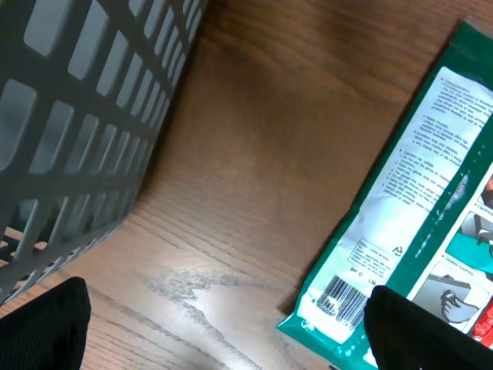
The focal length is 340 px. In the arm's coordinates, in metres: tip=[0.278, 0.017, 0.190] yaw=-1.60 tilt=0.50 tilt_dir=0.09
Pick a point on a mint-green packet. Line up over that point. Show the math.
Mint-green packet: pixel (451, 206)
Spot straight below the gripper: (240, 232)
Offset right in the picture ≈ 0.168 m
Offset up in the picture ≈ 0.026 m
Picture right, in the arm's axes = (cos(yaw), sin(yaw)) = (cos(-1.60), sin(-1.60)) = (-0.029, -1.000)
Picture up, in the arm's axes = (-sin(yaw), cos(yaw)) = (1.000, -0.029)
Move = offset right * picture right + offset up * picture up = 0.168 * (-0.029, -1.000) + 0.026 * (1.000, -0.029) = (0.021, -0.169) m
Goal = tip + move = (0.278, 0.017) + (0.021, -0.169) = (0.299, -0.152) m
Distance to move = sqrt(0.021^2 + (-0.169)^2) = 0.170 m
Already lined up (within 0.02 m)? 0.170 >= 0.02, so no
